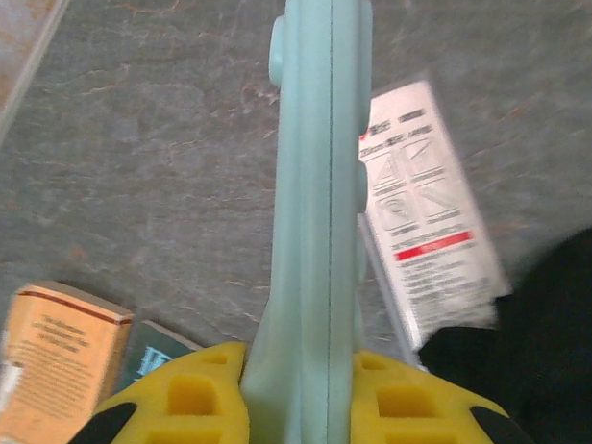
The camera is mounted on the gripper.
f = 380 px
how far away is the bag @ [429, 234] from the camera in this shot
0.270 m

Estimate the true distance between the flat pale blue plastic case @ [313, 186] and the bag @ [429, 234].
0.230 m

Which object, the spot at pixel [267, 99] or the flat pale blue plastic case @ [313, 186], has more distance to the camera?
The spot at pixel [267, 99]

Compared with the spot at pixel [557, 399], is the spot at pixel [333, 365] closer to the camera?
Yes

